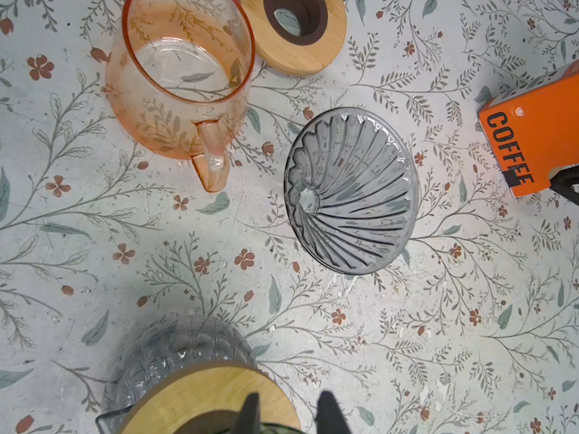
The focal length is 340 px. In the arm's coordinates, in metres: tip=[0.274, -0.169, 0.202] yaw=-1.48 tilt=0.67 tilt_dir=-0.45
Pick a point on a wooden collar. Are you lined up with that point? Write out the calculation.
Wooden collar: pixel (172, 414)
Spot straight below the gripper: (193, 311)
Error right in the image ≈ -0.024 m
Error up in the image ≈ -0.029 m
Image right, in the arm's axes = (cos(yaw), sin(yaw)) = (cos(-1.48), sin(-1.48)) = (0.091, -0.996)
Image up, in the arm's axes = (-sin(yaw), cos(yaw)) = (0.996, 0.091)
Move = error right * image right + error up * image up = -0.024 * (0.091, -0.996) + (-0.029) * (0.996, 0.091) = (-0.031, 0.021) m
New position = tip + move = (0.274, -0.169) + (-0.031, 0.021) = (0.243, -0.148) m
Length of the move = sqrt((-0.031)^2 + 0.021^2) = 0.037 m
Lined up (within 0.02 m)? 0.037 >= 0.02, so no
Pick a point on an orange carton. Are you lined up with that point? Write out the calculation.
Orange carton: pixel (545, 128)
Spot straight below the gripper: (193, 311)
Error right in the image ≈ 0.344 m
Error up in the image ≈ 0.165 m
Image right, in the arm's axes = (cos(yaw), sin(yaw)) = (cos(-1.48), sin(-1.48)) = (0.091, -0.996)
Image up, in the arm's axes = (-sin(yaw), cos(yaw)) = (0.996, 0.091)
Move = error right * image right + error up * image up = 0.344 * (0.091, -0.996) + 0.165 * (0.996, 0.091) = (0.196, -0.328) m
New position = tip + move = (0.274, -0.169) + (0.196, -0.328) = (0.470, -0.497) m
Length of the move = sqrt(0.196^2 + (-0.328)^2) = 0.382 m
Lined up (within 0.02 m)? 0.382 >= 0.02, so no
